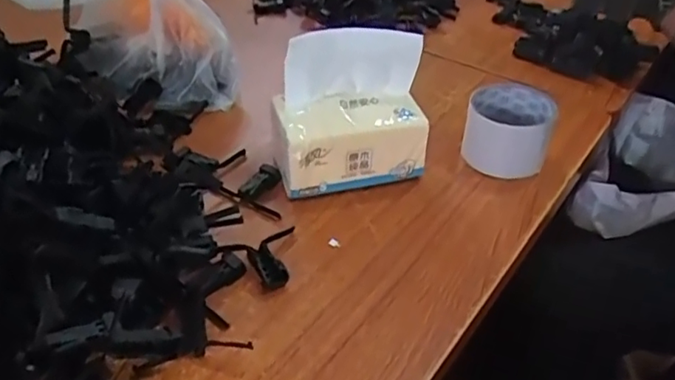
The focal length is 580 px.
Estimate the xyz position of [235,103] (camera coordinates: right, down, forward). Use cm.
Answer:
(-12.0, -10.1, 68.2)

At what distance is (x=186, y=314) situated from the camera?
0.424 m

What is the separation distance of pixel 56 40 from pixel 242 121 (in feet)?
0.734

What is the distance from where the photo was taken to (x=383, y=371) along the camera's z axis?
0.403 meters

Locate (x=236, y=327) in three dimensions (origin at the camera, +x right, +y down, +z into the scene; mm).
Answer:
(-75, 102, 431)

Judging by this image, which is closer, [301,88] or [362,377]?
[362,377]

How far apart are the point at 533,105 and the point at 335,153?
0.718ft

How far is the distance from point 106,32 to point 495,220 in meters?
0.502

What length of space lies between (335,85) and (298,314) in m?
0.218

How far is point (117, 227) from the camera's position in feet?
1.415

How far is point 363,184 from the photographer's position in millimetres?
554

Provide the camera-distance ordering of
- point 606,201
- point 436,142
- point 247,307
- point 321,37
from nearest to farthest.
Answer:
1. point 247,307
2. point 321,37
3. point 436,142
4. point 606,201

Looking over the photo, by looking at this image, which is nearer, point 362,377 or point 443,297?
point 362,377

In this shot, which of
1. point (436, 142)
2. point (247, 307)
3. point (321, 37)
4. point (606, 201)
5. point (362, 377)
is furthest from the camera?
point (606, 201)

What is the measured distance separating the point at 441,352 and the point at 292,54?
29.3 centimetres

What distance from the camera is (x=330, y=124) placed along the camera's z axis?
51.2 cm

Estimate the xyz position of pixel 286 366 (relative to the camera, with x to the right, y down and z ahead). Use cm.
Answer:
(-3.6, 12.4, 40.7)

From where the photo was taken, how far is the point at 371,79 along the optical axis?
537 mm

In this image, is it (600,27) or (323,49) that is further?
(600,27)

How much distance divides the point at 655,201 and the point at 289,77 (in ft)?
1.597

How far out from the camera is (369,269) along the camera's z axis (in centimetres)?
48.0

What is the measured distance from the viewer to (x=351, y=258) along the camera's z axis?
491 mm

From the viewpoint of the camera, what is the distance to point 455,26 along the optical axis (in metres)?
0.864
